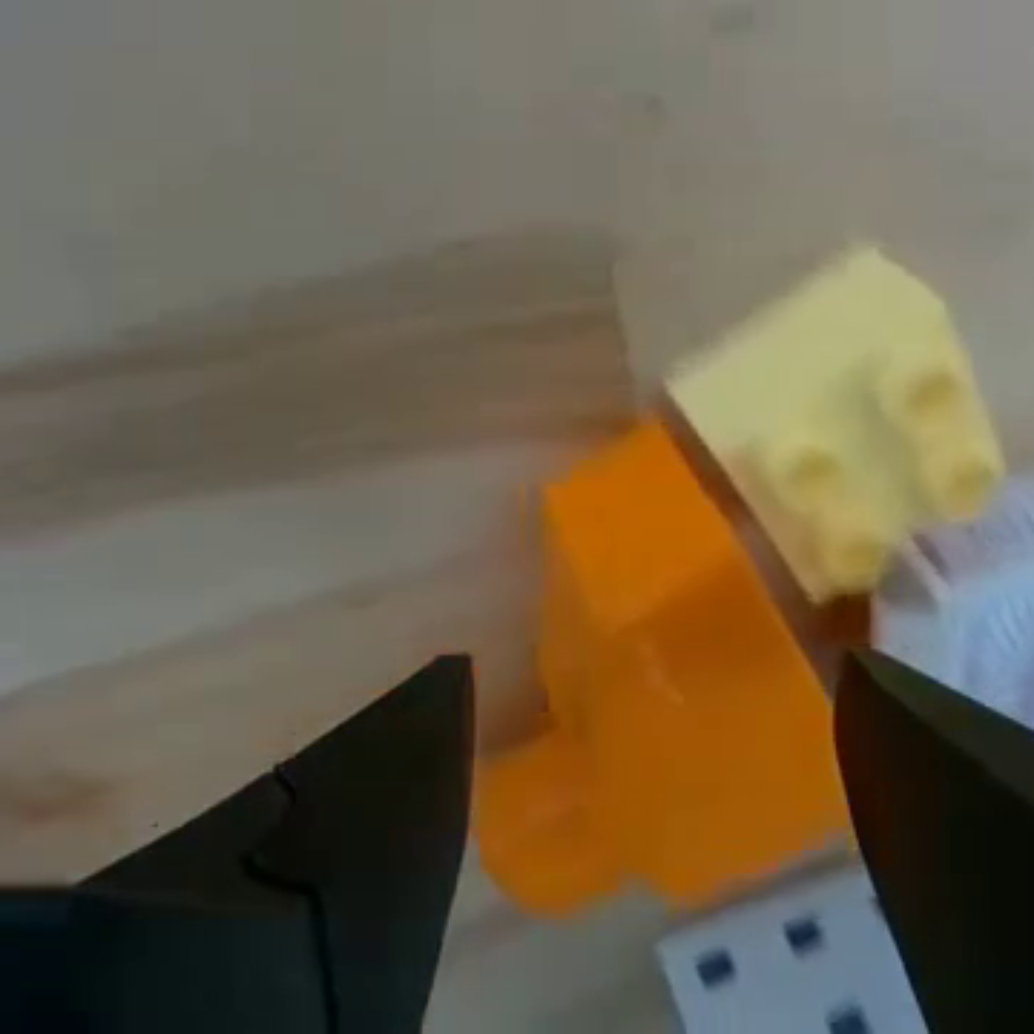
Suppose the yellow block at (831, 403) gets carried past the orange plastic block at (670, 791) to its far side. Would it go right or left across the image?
left

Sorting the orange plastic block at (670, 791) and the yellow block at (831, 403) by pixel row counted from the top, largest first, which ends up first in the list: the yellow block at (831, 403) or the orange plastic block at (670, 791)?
the orange plastic block

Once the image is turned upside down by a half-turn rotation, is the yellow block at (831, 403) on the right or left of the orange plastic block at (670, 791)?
left

